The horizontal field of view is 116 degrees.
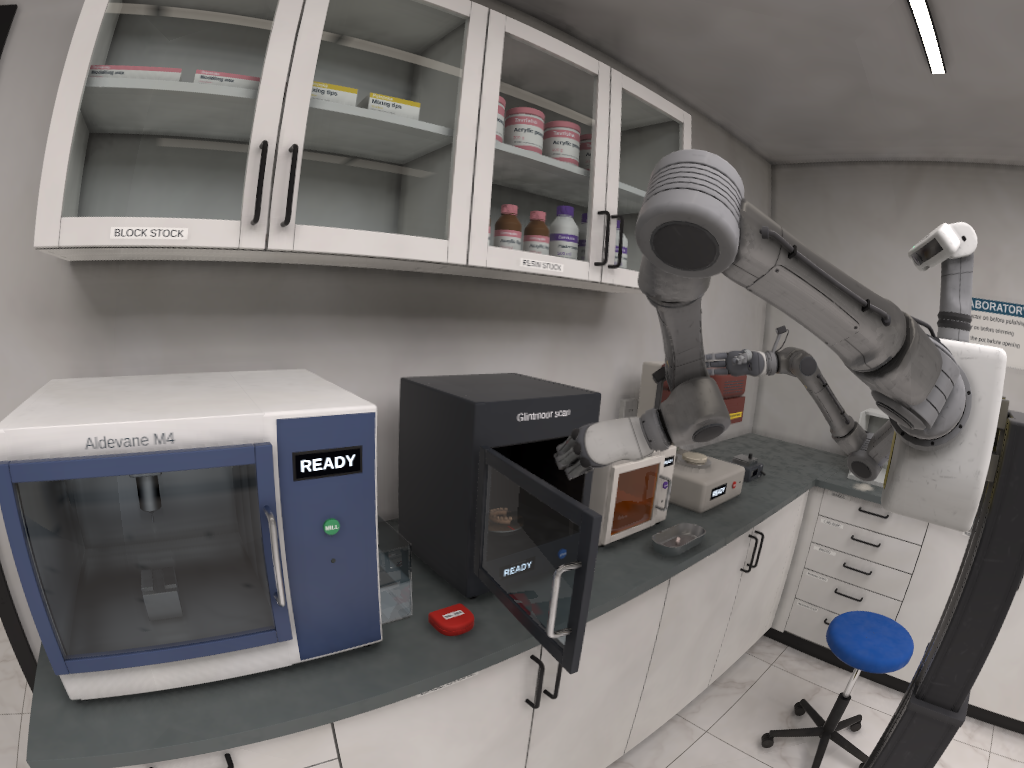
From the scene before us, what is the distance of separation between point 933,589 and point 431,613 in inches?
77.46

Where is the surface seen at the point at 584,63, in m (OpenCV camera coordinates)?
(0.182, -0.806, 1.095)

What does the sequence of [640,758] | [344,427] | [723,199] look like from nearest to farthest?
[723,199] < [344,427] < [640,758]

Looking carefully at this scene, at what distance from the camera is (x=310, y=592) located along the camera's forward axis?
2.283 ft

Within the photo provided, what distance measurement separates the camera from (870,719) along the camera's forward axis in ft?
4.576

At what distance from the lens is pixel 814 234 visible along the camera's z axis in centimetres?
232.6

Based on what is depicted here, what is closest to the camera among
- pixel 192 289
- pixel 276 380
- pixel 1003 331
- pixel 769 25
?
pixel 276 380

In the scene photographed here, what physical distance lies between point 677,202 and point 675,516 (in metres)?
1.263

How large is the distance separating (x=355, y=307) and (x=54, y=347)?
2.378 feet

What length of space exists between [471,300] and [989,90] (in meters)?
1.981

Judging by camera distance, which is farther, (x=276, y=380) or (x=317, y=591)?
(x=276, y=380)

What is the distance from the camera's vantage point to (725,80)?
1.598m

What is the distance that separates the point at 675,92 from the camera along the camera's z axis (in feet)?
5.898

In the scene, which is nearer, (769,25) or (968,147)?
(769,25)

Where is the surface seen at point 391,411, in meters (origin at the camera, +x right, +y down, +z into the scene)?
(-0.313, 0.071, 1.294)

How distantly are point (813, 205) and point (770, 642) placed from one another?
2.283m

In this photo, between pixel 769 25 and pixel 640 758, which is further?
pixel 640 758

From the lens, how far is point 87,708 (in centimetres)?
46.0

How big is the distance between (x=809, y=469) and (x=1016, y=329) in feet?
4.155

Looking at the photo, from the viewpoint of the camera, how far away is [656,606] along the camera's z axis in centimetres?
120.3

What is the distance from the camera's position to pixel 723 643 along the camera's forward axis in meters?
1.623

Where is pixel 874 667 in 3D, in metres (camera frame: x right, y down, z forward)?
(1.100, 0.860, 1.095)

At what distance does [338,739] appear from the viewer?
667mm
